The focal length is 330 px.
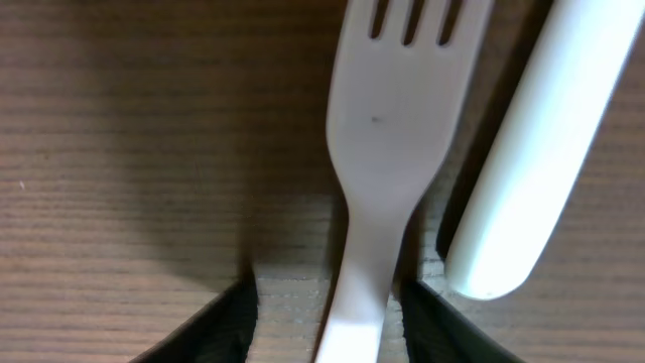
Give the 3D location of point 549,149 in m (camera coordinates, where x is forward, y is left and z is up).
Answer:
(0.066, -0.046, 0.007)

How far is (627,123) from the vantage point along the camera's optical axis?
0.230ft

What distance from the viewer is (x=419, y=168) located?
0.242 feet

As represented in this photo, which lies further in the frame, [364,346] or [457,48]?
[364,346]

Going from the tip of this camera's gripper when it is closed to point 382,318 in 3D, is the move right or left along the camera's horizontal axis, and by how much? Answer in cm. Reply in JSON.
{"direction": "right", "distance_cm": 1.7}

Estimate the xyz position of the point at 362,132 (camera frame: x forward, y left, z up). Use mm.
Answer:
(70, -8, 10)

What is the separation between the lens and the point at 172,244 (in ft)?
0.282

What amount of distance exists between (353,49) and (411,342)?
0.071 m

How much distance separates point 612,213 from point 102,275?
5.40 inches

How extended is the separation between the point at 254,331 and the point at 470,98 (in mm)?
89

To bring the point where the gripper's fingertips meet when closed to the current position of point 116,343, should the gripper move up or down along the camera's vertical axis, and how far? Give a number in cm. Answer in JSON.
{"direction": "down", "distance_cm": 1.9}

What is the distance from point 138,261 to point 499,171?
9.4 cm

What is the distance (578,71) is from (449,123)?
0.025m

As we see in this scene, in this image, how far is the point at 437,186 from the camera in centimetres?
7.8

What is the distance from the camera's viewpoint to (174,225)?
8.3 centimetres

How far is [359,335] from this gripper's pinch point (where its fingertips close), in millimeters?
15

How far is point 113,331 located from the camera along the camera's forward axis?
0.104 m

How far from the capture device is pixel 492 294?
0.083 meters

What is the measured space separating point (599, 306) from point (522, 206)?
5.8 cm

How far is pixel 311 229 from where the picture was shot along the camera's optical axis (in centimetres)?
8.4

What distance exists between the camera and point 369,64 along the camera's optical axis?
0.063 m

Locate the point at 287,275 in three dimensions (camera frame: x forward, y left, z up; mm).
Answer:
(92, 10, -26)

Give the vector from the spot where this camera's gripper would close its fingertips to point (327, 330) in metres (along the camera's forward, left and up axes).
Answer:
(-0.002, -0.002, -0.009)

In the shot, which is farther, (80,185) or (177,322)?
(177,322)

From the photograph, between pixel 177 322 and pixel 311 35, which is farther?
pixel 177 322
